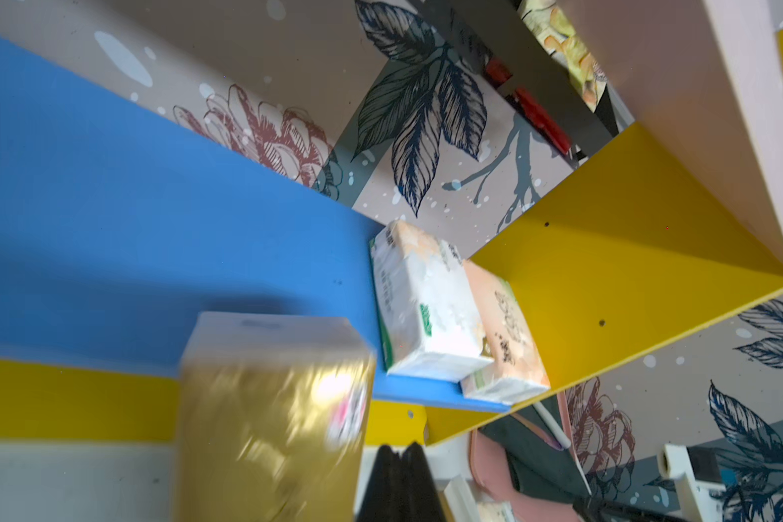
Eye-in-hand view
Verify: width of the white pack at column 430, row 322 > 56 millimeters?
Yep

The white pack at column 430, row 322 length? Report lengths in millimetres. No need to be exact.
Approx. 143 millimeters

